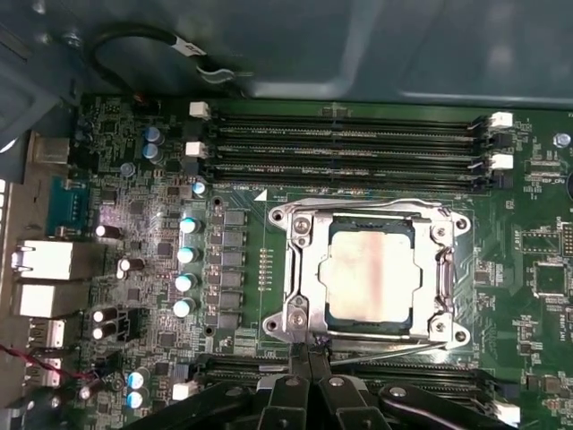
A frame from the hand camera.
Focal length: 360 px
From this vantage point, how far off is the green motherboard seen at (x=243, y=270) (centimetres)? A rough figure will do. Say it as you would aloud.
eighteen centimetres
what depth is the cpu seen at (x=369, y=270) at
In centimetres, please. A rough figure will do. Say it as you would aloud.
seventeen centimetres
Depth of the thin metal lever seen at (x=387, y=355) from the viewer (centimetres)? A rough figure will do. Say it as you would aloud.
eighteen centimetres
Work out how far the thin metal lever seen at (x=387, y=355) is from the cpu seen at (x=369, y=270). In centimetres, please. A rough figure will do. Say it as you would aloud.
four centimetres
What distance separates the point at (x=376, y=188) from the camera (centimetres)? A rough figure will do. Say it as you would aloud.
eighteen centimetres
